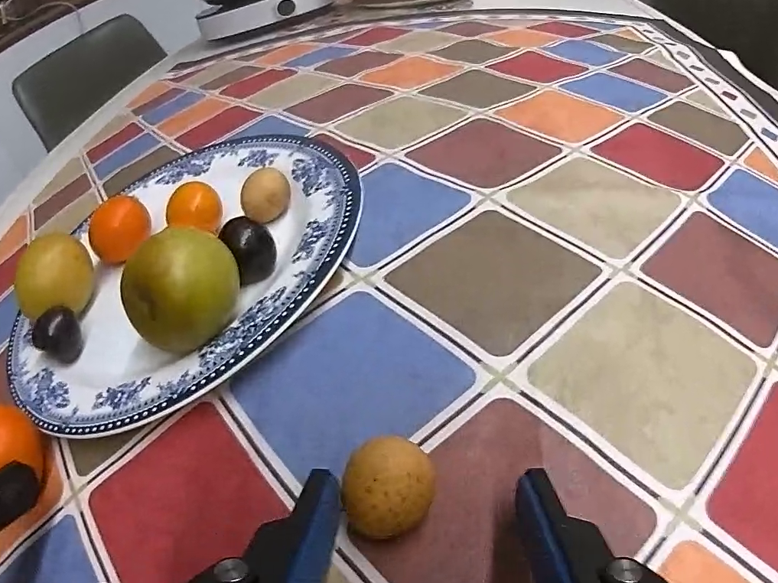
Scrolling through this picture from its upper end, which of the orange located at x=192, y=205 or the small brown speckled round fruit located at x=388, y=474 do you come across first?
the orange
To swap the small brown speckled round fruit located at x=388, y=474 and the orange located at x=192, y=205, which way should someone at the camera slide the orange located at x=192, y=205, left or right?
right
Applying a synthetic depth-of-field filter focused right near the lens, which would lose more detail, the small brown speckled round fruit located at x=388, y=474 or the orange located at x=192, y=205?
the orange
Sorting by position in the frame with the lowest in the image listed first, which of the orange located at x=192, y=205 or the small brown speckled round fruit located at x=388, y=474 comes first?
the small brown speckled round fruit
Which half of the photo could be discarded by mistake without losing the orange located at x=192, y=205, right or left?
right
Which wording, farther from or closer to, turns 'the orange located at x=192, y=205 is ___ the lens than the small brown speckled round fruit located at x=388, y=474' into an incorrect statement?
closer to
